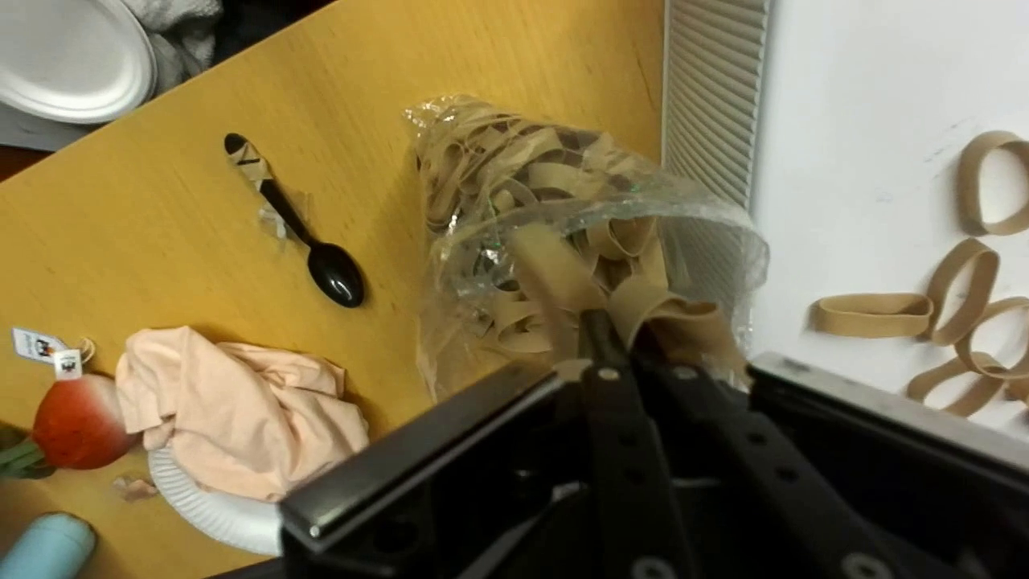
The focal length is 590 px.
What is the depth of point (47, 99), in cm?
56.1
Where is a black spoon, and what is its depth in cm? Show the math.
Position in the image: (287, 213)
Edge pixels: (231, 133), (360, 306)
Size in pixels = sqrt((360 - 231)**2 + (306 - 133)**2) = 216 px
True size ~ 15.8 cm
Distance from the camera = focal length * true size / size in pixels = 590 * 15.8 / 216 = 43.2 cm
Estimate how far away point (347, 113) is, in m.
0.414
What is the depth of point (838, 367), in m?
0.323
